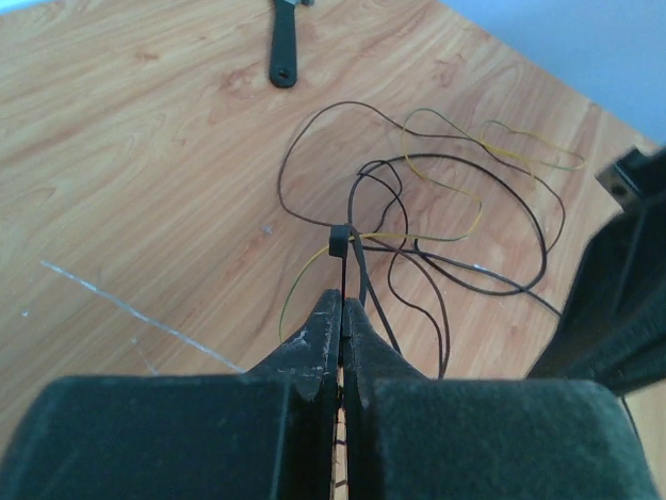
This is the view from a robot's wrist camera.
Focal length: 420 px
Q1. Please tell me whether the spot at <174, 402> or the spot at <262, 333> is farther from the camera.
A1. The spot at <262, 333> is more distant.

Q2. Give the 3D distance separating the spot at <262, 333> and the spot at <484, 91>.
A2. Estimated: 38.5 centimetres.

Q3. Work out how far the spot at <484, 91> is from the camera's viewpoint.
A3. Approximately 46.7 centimetres.

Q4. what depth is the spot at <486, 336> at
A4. It's roughly 28.7 centimetres from the lens.

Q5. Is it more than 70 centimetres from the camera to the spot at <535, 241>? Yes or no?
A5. no

